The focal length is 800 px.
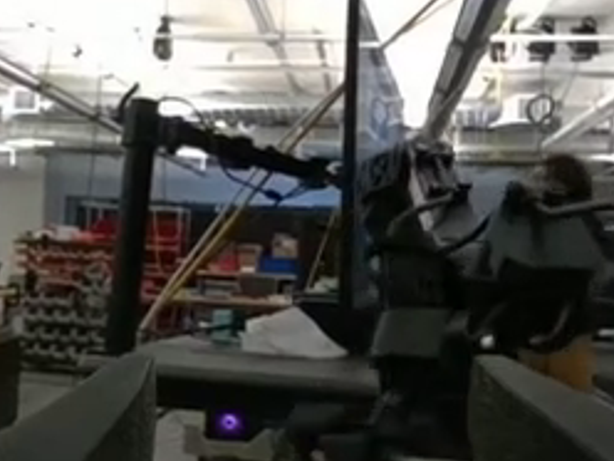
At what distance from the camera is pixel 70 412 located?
82mm

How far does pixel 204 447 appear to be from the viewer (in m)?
3.610

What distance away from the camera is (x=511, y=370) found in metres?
0.101

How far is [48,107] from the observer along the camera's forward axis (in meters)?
5.077

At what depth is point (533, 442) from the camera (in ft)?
0.291

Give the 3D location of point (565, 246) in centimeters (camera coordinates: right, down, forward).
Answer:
(13.8, 0.9, 44.4)

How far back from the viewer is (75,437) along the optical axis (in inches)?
3.03

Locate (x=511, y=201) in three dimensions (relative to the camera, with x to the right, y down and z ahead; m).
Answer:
(0.114, -0.016, 0.467)

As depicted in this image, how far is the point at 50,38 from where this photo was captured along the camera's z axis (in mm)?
4824

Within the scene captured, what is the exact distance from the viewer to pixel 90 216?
507.2cm

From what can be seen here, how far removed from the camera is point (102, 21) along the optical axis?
187.51 inches
